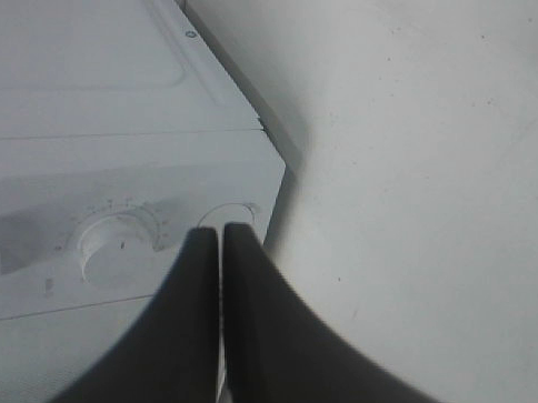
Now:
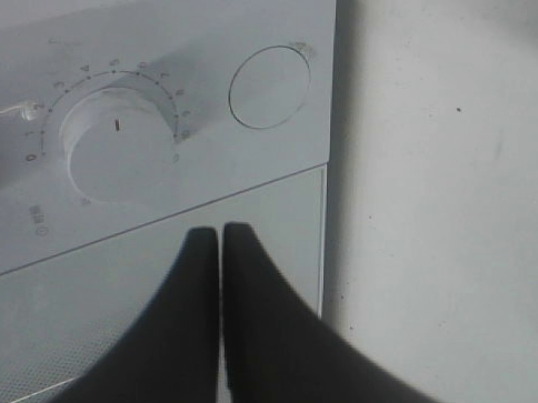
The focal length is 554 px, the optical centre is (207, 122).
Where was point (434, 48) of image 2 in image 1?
[332, 234]
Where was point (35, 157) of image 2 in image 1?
[60, 248]
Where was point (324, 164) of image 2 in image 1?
hidden
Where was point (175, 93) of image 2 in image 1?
[161, 222]
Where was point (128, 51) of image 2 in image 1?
[140, 195]
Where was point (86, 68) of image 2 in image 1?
[110, 200]
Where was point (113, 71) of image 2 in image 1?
[127, 205]
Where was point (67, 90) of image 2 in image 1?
[94, 212]
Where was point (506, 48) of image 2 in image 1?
[367, 256]
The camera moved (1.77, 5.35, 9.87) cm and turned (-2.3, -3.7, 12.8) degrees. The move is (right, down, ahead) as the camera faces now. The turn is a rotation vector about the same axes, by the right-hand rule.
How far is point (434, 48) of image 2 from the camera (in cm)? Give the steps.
Match in image 1: (332, 234)
Lens distortion: small
Corrected for the turn = (332, 234) rotated by (2.3, 3.7, -12.8) degrees = (389, 178)
Disparity in y = 178 - 48 = 130 px
Pixels from centre = 178 - 122 = 56 px
Depth = (focal length * move down - pixels from centre * move ahead) / disparity = (554 * 5.35 - 56 * 9.87) / 130 = (2963.9 - 552.72) / 130 = 2411.18 / 130 = 18.5 cm
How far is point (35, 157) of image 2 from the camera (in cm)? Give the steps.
Match in image 1: (60, 248)
Lens distortion: small
Corrected for the turn = (60, 248) rotated by (2.3, 3.7, -12.8) degrees = (127, 248)
Disparity in x = 127 - 35 = 92 px
Pixels from centre = 127 - 207 = -80 px
Depth = (focal length * move right - pixels from centre * move ahead) / disparity = (554 * 1.77 - (-80) * 9.87) / 92 = (980.58 - (-789.6)) / 92 = 1770.18 / 92 = 19.2 cm
